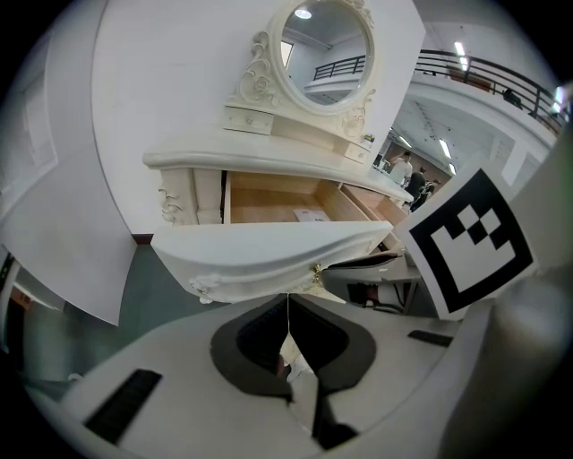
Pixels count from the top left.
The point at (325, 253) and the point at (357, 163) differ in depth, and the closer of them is the point at (325, 253).
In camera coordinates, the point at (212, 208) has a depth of 12 inches.
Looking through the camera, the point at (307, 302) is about 3 inches away.
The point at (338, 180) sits 13 inches from the camera.
